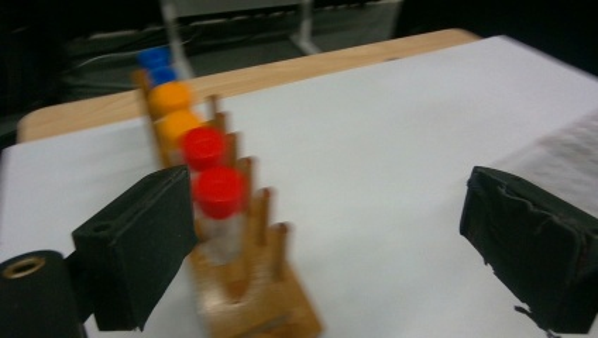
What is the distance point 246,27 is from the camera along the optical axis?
2.038 meters

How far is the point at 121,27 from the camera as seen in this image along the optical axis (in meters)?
1.799

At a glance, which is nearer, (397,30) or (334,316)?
(334,316)

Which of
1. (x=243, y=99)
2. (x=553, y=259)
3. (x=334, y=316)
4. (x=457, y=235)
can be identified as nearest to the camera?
(x=553, y=259)

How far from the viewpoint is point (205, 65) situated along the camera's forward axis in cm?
165.4

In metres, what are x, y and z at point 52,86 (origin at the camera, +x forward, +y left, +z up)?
(1.265, 1.025, 0.346)

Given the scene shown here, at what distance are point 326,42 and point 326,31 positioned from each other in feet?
0.621

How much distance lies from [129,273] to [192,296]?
0.175 metres

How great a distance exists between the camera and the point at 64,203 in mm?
268

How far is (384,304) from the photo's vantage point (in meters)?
0.225

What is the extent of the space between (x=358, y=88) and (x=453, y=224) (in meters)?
0.234

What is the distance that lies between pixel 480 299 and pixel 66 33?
7.233 ft

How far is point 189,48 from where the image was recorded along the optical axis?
5.846ft

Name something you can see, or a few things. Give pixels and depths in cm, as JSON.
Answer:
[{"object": "rack", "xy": [261, 310], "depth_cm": 20.3}]

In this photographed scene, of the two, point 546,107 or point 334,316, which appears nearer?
point 334,316

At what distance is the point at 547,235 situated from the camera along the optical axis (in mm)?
62

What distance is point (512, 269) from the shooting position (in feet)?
0.239

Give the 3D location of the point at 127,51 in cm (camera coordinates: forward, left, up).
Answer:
(170.6, 96.2, 66.4)
